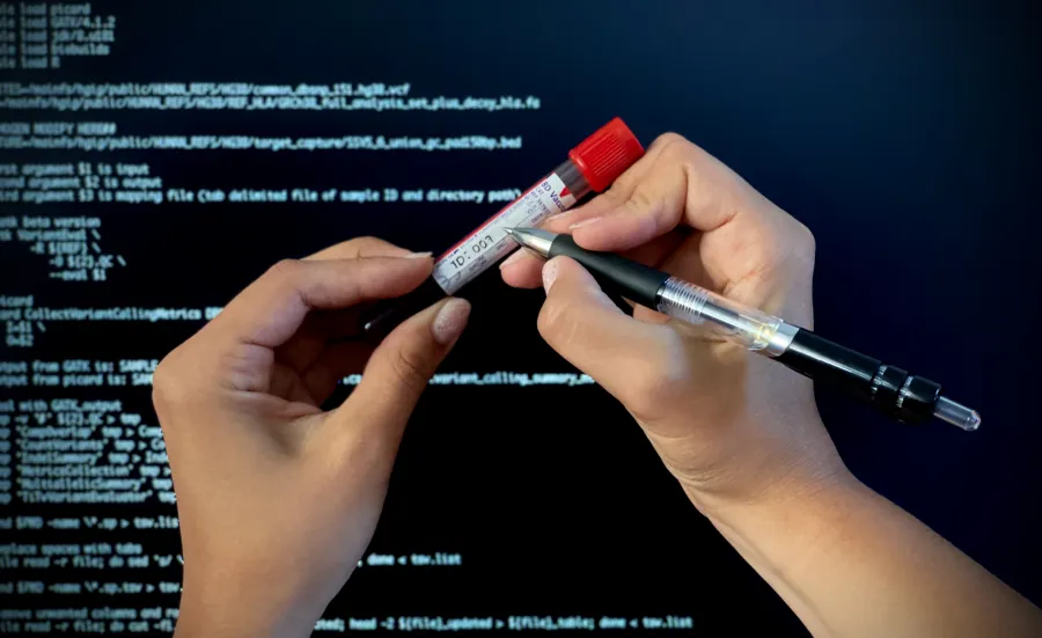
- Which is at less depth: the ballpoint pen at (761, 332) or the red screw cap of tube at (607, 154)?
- That's the ballpoint pen.
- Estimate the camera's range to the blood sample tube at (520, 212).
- 23.6 cm from the camera.
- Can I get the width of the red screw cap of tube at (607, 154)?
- 1.4 cm
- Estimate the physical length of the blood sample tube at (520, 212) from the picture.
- Around 9.6 cm long.
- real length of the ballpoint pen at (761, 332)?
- Looks like 12.4 cm.
